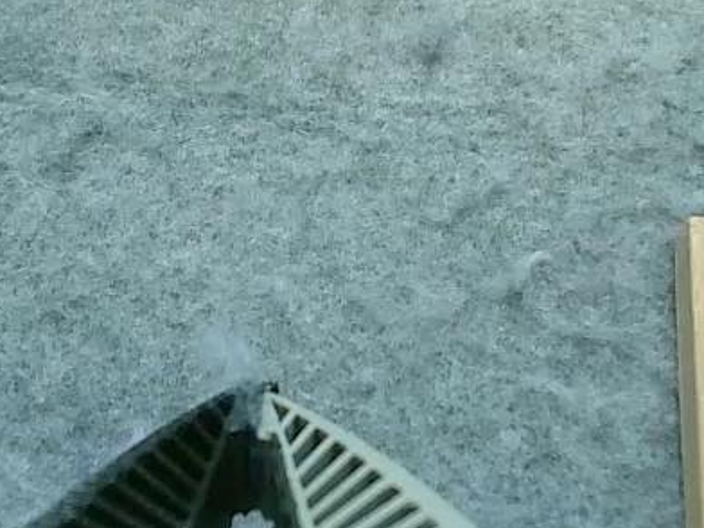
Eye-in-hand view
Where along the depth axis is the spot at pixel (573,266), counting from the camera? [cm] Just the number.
18.1
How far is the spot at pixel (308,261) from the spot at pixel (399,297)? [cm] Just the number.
2.2
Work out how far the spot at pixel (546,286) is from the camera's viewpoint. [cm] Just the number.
17.9
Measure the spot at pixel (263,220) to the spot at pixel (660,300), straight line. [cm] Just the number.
8.8
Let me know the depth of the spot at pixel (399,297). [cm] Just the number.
17.8
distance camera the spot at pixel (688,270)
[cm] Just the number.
17.4
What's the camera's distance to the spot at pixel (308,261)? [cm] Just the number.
18.2
